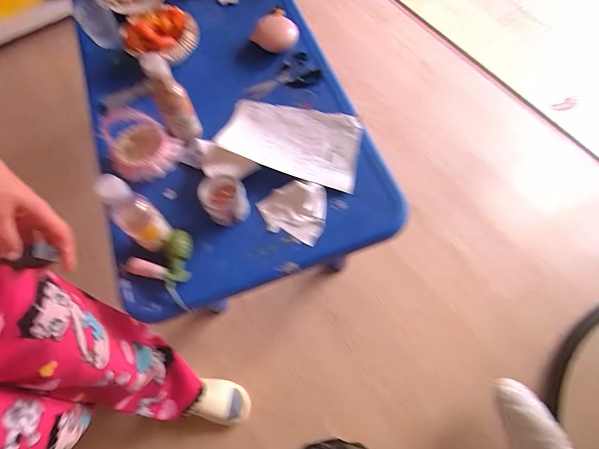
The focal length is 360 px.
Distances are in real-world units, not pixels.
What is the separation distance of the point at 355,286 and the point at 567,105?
46.22 inches

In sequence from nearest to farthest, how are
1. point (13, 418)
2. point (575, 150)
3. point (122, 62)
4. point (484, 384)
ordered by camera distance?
point (13, 418)
point (122, 62)
point (484, 384)
point (575, 150)

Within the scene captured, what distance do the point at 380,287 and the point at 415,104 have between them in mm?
791

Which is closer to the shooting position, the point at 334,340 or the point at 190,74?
the point at 190,74

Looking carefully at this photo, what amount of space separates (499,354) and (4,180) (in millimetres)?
1217

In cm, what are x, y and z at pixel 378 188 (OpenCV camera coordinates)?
(16.2, -7.2, 72.9)

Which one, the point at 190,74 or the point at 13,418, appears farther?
the point at 190,74

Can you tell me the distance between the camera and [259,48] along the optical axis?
89.8cm

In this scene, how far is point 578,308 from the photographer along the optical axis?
3.798 ft

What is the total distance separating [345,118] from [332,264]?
0.490m

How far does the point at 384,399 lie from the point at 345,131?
2.475 ft

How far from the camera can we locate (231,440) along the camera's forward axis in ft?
3.321

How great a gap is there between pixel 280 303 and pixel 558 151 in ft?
4.069

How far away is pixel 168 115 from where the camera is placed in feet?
2.322

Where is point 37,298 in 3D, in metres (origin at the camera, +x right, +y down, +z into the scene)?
(-0.364, 0.103, 0.499)

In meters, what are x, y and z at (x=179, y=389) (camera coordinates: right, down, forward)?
(-0.292, 0.401, 0.874)

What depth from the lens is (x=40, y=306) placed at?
0.496 meters

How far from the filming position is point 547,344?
1.095 m

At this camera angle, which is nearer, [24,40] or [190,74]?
[190,74]

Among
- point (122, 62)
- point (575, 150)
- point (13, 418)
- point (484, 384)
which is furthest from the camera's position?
point (575, 150)

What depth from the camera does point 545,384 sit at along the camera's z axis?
3.388 ft

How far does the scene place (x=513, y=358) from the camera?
3.479 feet

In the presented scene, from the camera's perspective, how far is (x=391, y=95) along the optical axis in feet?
4.785
